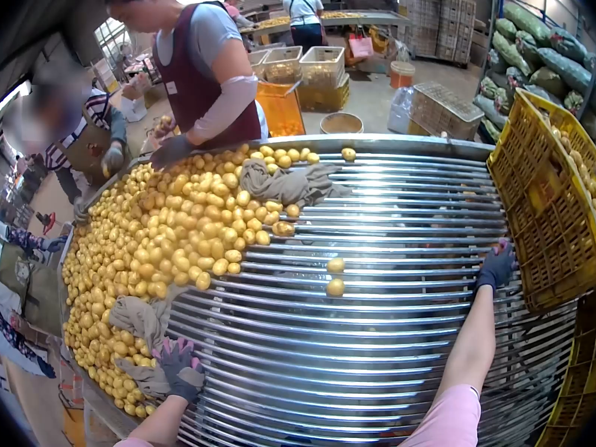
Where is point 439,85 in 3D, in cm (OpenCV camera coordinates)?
(111.2, -107.7, 130.5)

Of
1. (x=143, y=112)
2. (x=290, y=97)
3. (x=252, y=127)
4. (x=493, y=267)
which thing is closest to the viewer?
(x=493, y=267)

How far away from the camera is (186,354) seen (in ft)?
1.425

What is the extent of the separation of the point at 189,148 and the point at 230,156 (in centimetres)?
14.5

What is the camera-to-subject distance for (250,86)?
21.56 inches

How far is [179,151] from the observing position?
2.089 ft

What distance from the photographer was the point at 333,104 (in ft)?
6.721

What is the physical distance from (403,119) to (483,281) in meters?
1.760

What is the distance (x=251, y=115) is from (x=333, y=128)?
0.935m

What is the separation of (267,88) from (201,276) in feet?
4.379

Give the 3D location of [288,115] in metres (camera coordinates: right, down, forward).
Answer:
(-0.063, -0.715, 1.402)

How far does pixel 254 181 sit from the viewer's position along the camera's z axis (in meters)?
0.604

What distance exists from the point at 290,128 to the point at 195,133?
107.2cm

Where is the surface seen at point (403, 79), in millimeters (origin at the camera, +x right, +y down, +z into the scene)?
(1239, -1692, 2113)

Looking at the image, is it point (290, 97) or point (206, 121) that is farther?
point (290, 97)

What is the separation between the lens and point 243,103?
579 millimetres

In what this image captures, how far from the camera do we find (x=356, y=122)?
1.514 meters

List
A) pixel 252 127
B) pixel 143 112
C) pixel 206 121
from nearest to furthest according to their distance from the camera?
pixel 206 121, pixel 252 127, pixel 143 112

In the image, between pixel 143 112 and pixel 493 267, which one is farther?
pixel 143 112

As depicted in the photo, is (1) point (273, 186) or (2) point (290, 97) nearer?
(1) point (273, 186)

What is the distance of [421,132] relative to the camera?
160.0 cm

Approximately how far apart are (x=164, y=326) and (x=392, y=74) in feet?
10.145

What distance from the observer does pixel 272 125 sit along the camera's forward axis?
154.3cm
